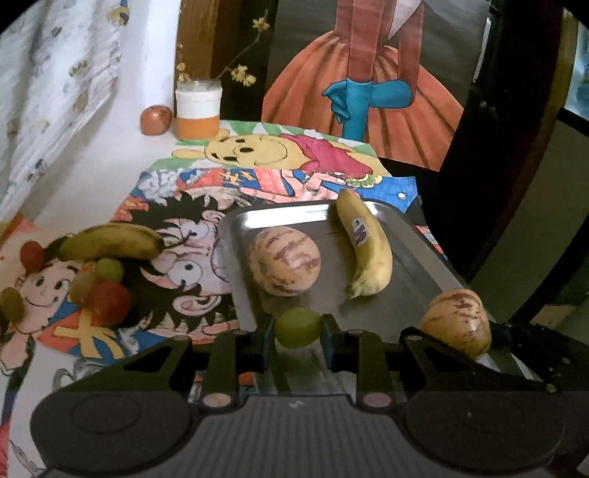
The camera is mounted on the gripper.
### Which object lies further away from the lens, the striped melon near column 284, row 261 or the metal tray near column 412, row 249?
metal tray

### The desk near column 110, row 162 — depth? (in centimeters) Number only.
34.2

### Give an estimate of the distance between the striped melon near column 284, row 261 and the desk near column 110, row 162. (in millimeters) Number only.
363

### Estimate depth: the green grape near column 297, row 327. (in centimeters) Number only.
14.0

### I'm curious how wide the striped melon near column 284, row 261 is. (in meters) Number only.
0.052

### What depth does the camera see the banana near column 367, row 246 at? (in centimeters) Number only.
22.5

